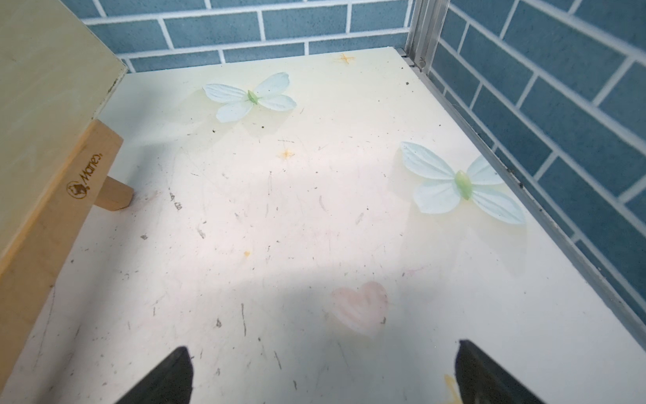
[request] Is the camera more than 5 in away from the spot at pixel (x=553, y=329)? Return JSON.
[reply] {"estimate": true}
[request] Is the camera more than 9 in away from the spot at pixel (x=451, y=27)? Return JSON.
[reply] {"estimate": true}
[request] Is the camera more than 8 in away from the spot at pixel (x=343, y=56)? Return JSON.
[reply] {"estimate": true}
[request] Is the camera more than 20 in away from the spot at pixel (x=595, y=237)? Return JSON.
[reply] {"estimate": false}
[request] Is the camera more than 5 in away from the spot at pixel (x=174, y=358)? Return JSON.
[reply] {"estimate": false}
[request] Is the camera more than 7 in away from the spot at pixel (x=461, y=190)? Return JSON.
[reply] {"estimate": true}
